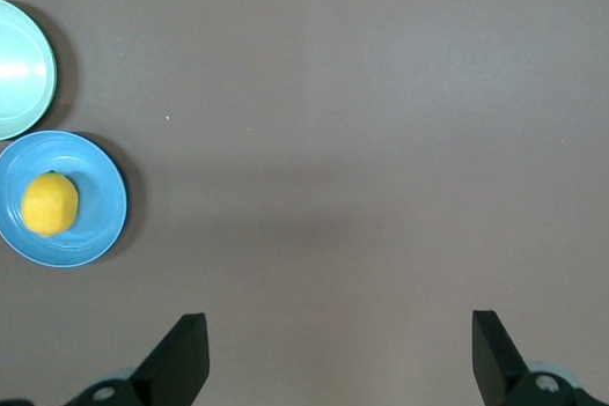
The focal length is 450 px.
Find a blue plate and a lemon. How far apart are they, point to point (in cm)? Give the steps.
Blue plate: pixel (36, 154), depth ~ 63.9 cm
Lemon: pixel (51, 198), depth ~ 59.1 cm
Offset in the image plane ~ 8.1 cm
Depth offset = 63.9 - 59.1 = 4.8 cm
Straight-line distance = sqrt(offset in the image plane**2 + depth offset**2) = sqrt(8.1**2 + 4.8**2) = 9.4 cm
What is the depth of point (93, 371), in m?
0.688
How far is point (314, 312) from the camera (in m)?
0.664
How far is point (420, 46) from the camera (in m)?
0.611
